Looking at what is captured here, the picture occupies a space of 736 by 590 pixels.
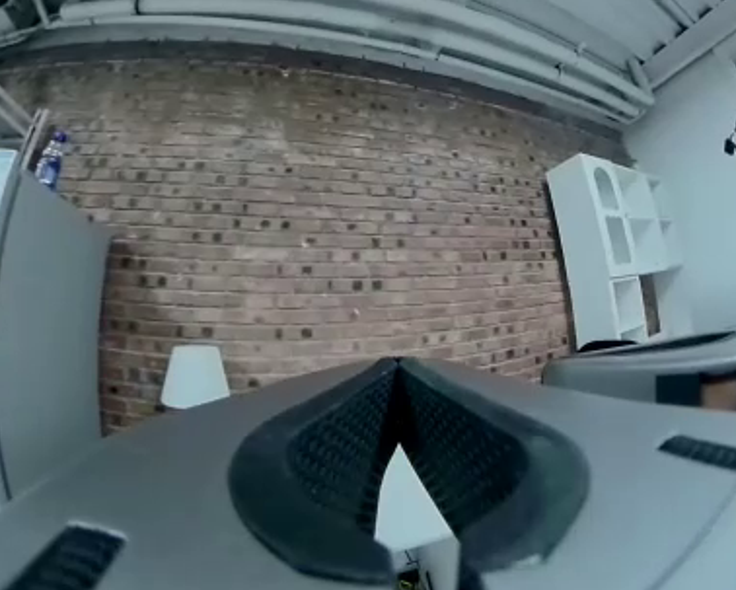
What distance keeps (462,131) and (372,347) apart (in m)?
1.177

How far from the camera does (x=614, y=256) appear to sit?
1.221 m

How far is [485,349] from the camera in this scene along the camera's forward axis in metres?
1.289

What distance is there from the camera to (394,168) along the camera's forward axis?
48.73 inches

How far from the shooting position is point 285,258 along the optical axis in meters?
1.116

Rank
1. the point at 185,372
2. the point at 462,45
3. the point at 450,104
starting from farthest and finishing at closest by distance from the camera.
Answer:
the point at 450,104, the point at 462,45, the point at 185,372

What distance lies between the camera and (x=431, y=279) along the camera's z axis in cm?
124.9

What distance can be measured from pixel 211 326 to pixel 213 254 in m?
0.265

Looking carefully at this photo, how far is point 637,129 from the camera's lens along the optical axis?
1587 mm

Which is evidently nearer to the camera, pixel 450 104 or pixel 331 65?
pixel 331 65

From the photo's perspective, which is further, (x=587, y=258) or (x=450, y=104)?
(x=450, y=104)

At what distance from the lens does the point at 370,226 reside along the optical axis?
1199mm

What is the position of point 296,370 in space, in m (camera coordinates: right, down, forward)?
(-0.259, 0.284, 1.107)

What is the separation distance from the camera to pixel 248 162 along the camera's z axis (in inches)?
42.92

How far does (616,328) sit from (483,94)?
4.862ft

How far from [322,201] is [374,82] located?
2.413 feet

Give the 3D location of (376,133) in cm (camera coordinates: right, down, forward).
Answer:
(3.4, -74.8, 122.8)

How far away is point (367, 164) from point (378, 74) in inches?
22.46

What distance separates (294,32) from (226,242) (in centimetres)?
102.3

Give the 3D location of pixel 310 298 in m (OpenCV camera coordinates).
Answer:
(-0.217, 0.018, 1.130)

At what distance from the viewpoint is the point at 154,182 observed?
0.998m

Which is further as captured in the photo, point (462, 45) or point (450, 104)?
point (450, 104)

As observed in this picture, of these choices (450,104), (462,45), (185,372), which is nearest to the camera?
(185,372)
